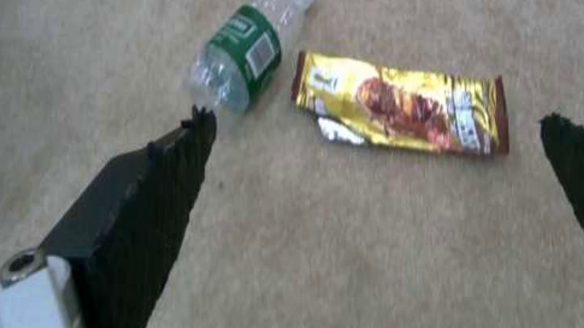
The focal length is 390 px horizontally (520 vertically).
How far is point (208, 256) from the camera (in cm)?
32.5
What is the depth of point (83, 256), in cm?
6.7
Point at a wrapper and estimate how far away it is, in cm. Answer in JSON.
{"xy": [400, 105], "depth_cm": 38.2}
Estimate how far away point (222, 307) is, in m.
0.304
